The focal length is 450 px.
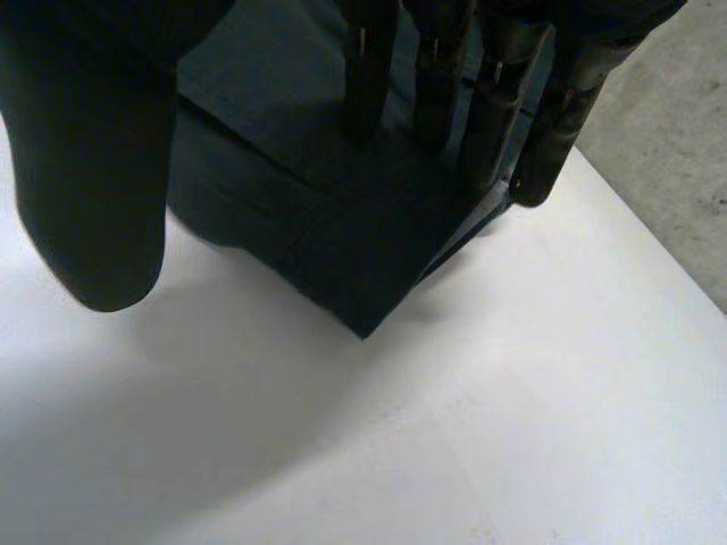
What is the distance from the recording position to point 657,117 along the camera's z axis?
561 mm

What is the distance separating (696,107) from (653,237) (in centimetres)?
16.1

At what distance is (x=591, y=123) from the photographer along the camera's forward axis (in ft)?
2.019

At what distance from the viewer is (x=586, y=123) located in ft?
2.038

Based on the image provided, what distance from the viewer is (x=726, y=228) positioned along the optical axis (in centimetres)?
52.5

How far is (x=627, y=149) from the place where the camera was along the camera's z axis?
0.588 metres

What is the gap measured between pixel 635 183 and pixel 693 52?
0.524 ft

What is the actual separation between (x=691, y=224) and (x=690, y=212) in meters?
0.014

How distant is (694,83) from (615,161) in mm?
118

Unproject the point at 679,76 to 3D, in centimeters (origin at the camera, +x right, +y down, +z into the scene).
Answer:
(39.1, -23.5, 54.1)

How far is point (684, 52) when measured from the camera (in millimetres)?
536

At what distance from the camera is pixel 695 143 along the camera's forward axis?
537 mm

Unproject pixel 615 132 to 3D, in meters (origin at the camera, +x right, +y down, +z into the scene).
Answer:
(0.344, -0.184, 0.597)

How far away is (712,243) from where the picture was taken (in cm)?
53.6

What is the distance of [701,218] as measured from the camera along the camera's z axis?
1.775 feet

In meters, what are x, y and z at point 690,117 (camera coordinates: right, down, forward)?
(0.401, -0.184, 0.538)
